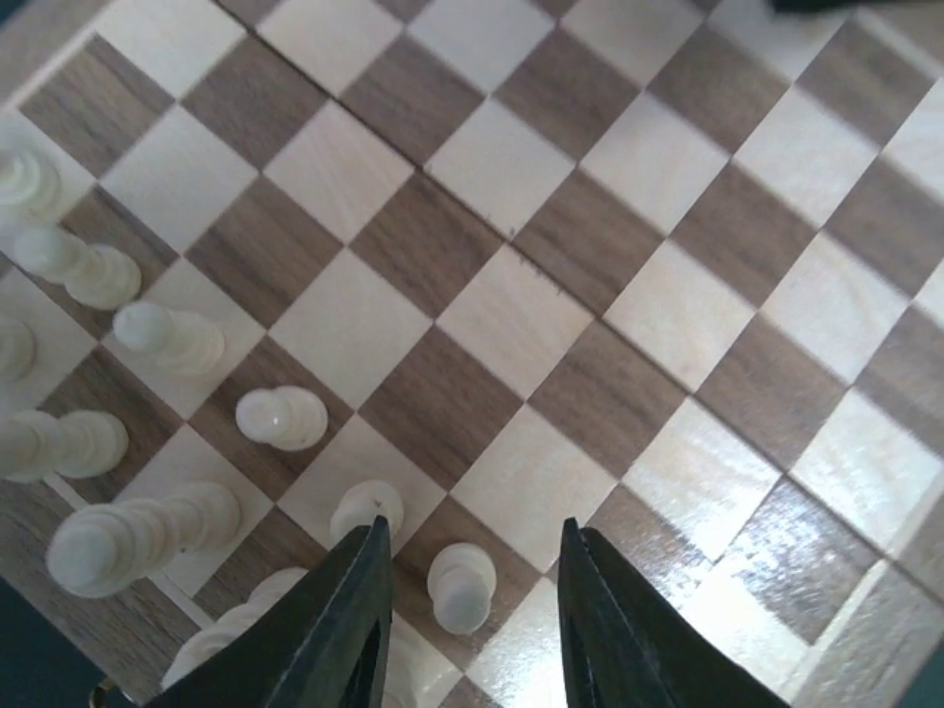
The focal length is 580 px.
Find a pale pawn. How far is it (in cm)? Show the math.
Position in the image: (99, 276)
Edges: (21, 238), (135, 294)
Size in the image = sqrt((135 - 21)^2 + (294 - 238)^2) = 127 px
True size: about 2.7 cm
Distance = focal length * true size / size in the image = 580 * 2.7 / 127 = 12.3 cm
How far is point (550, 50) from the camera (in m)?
0.159
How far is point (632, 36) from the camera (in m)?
0.160
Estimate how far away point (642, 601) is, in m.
0.065
